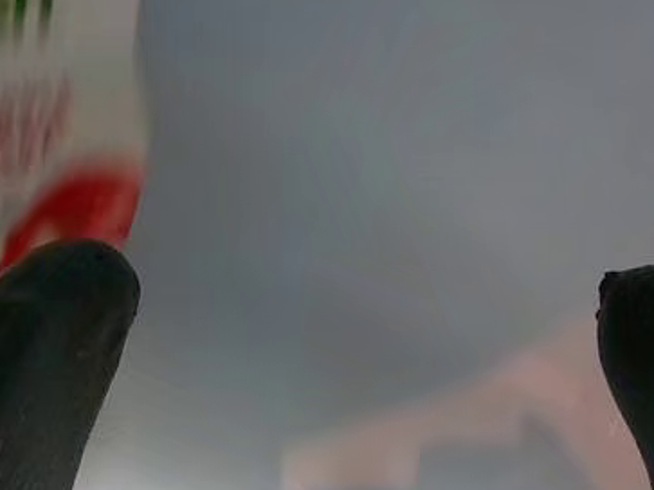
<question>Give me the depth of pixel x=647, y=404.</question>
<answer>91 millimetres.</answer>
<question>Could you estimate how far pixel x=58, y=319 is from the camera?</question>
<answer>75 millimetres.</answer>
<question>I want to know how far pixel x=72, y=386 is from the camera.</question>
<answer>79 millimetres.</answer>
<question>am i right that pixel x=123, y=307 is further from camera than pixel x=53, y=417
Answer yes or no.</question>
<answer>Yes.</answer>
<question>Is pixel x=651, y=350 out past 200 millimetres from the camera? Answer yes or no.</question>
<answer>No.</answer>
